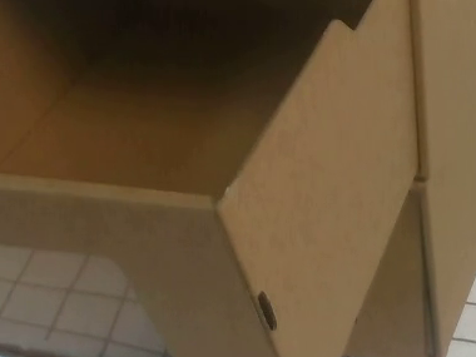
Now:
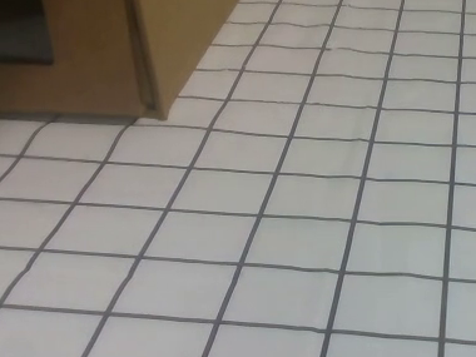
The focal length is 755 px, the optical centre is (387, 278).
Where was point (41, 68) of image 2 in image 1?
hidden
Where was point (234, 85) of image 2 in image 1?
out of view
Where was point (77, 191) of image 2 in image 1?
out of view
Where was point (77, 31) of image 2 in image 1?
[379, 307]
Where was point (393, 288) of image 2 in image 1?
out of view
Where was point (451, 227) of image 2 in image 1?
out of view
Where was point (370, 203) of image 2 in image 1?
out of view
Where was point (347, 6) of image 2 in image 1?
out of view
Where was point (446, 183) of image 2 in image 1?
out of view
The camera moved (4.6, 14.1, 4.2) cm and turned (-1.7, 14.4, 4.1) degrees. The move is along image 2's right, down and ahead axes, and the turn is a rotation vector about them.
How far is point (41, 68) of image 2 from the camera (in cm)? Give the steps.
Same point in image 1: hidden, so can't triangulate
Estimated depth ≈ 42.5 cm
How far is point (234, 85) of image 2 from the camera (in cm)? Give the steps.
Same point in image 1: out of view, so can't triangulate
Estimated depth ≈ 48.6 cm
